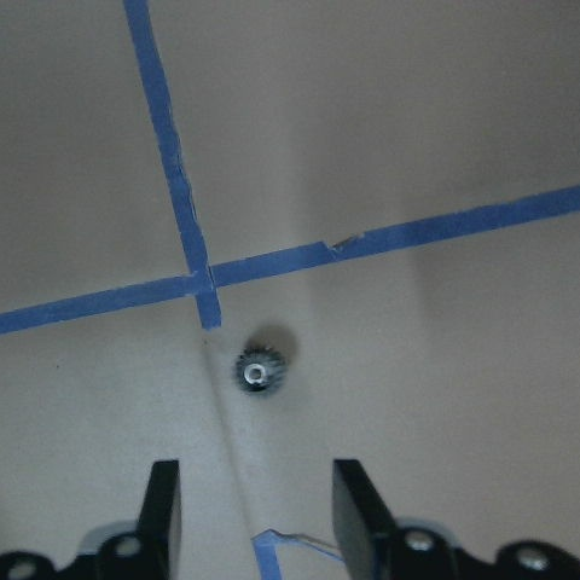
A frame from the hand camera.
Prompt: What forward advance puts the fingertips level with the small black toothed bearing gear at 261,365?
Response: 3.6 inches.

